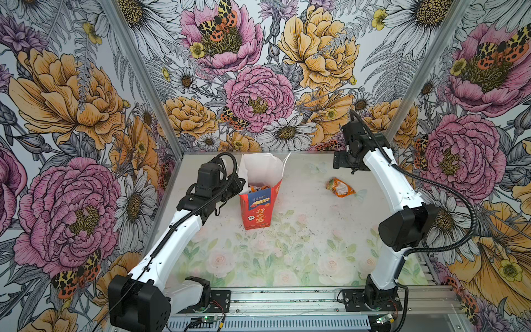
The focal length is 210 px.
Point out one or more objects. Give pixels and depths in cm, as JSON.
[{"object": "green circuit board", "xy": [207, 319], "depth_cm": 71.9}, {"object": "small circuit board", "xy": [381, 320], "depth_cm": 72.5}]
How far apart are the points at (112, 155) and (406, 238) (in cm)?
95.5
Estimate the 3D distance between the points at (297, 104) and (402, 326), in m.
0.962
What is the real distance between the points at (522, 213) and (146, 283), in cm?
93.7
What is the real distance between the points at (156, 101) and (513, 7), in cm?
128.3
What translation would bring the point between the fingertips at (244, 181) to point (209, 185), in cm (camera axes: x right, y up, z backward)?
-7.1, 0.0, 20.5
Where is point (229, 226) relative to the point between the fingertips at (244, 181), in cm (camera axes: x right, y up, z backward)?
-8.5, -20.7, -14.7
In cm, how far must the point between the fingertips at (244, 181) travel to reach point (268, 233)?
27.7
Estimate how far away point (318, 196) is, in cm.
104.7
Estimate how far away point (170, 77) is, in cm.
93.0
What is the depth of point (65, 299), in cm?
57.9
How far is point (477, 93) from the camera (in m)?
0.687
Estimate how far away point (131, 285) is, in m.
0.391
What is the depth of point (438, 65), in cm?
84.1
